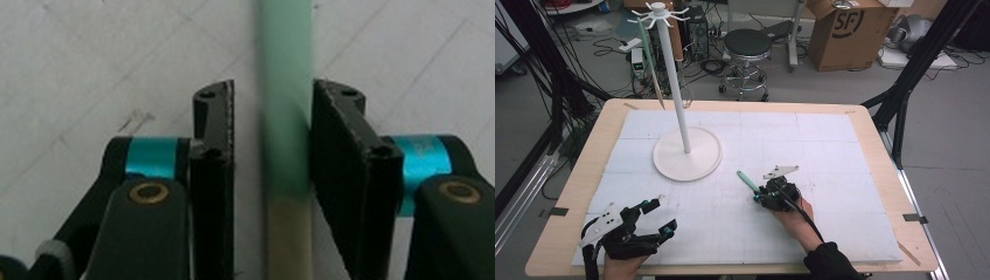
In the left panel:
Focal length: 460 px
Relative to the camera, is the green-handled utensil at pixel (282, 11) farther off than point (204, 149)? yes
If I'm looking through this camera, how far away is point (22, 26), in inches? About 5.0 inches from the camera.
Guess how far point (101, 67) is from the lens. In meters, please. Its depth is about 0.121 meters.
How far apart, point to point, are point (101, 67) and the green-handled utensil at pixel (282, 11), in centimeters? Around 5.2 centimeters.
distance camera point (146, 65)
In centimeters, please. 12.0 centimeters from the camera.
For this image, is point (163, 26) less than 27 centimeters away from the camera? yes
